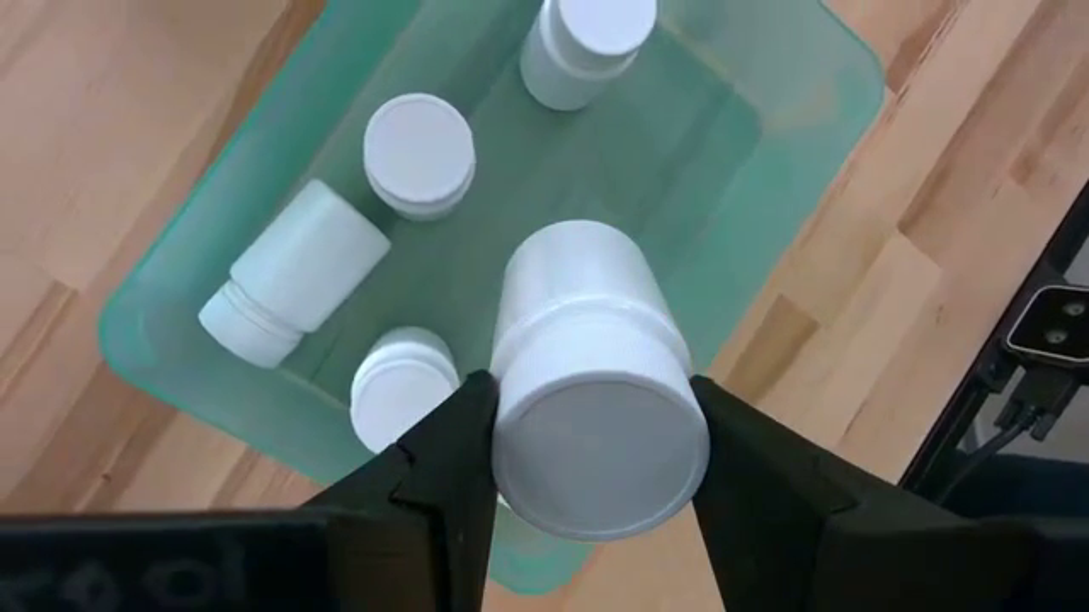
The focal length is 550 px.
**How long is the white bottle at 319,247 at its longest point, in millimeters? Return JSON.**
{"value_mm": 70}

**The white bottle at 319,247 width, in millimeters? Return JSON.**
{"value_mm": 38}

